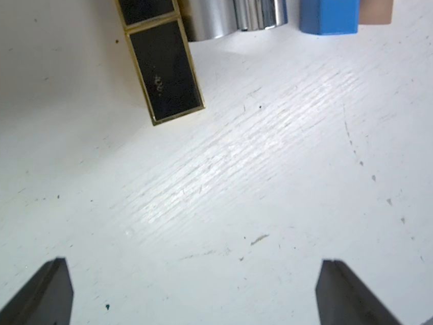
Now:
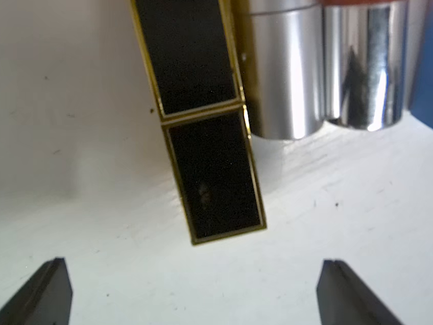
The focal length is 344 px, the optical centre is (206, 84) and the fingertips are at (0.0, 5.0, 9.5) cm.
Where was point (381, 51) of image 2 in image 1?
out of view
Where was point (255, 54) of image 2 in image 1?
out of view
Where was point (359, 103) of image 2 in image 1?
[256, 12]
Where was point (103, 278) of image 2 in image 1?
[87, 184]
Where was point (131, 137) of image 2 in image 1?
[102, 63]
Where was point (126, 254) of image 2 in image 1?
[103, 161]
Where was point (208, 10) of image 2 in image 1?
out of view
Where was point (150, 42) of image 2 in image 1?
out of view
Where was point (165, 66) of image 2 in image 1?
out of view
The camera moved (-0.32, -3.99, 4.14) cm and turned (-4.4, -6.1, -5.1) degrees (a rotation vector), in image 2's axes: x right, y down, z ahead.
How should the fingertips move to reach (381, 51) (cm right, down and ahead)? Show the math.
Match in image 1: out of view, so can't triangulate
Depth ~ 9.0 cm
Right of the camera = (x - centre x) * depth / focal length = (381 - 206) * 9.0 / 344 = 4.6 cm
Down from the camera = (y - centre y) * depth / focal length = (51 - 84) * 9.0 / 344 = -0.9 cm
From the fingertips = (right, down, depth) - fingertips = (4.6, -0.9, 9.0) - (0.0, 5.0, 9.5) = (4.6, -5.9, -0.5) cm
Is that point where the fingertips would close? no
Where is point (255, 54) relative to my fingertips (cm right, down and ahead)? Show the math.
Match in image 1: out of view, so can't triangulate
Depth ~ 9.1 cm
Right of the camera = (x - centre x) * depth / focal length = (255 - 206) * 9.1 / 344 = 1.3 cm
Down from the camera = (y - centre y) * depth / focal length = (54 - 84) * 9.1 / 344 = -0.8 cm
From the fingertips = (right, down, depth) - fingertips = (1.3, -0.8, 9.1) - (0.0, 5.0, 9.5) = (1.3, -5.8, -0.4) cm
Is that point where the fingertips would close? no
